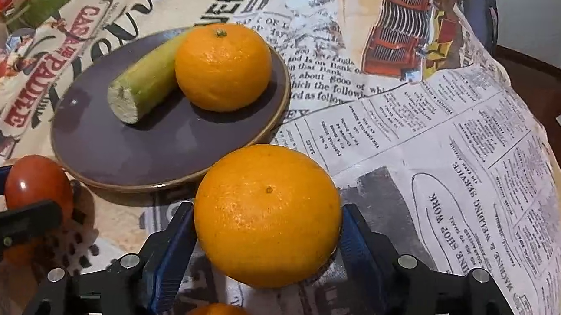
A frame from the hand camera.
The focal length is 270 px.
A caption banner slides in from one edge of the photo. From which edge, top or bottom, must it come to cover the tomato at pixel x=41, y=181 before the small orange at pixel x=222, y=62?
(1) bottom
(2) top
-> (1) bottom
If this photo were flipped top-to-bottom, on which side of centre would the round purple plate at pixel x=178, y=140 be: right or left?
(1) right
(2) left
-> (2) left
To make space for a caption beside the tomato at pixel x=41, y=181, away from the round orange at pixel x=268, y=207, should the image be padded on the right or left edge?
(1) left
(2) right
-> (1) left
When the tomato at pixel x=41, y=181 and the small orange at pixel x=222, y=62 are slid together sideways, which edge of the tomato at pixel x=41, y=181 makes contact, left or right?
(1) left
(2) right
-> (2) right
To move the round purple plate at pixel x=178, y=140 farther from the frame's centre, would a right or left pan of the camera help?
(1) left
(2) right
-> (2) right
